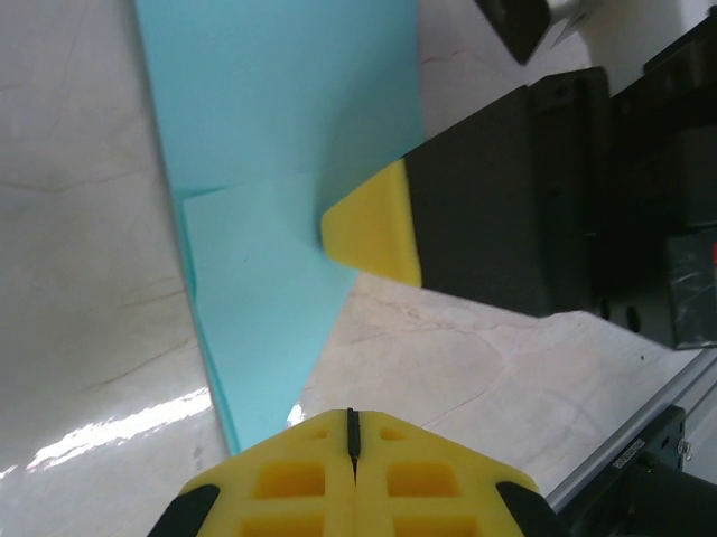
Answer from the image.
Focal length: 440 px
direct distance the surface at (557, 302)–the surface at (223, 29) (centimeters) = 11.7
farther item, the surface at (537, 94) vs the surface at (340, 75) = surface at (340, 75)
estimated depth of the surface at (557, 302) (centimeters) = 11.4
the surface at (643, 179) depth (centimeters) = 9.9
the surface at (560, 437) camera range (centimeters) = 26.8
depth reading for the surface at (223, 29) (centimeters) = 12.1
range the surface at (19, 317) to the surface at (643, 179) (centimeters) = 14.7
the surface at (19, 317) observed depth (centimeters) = 10.1
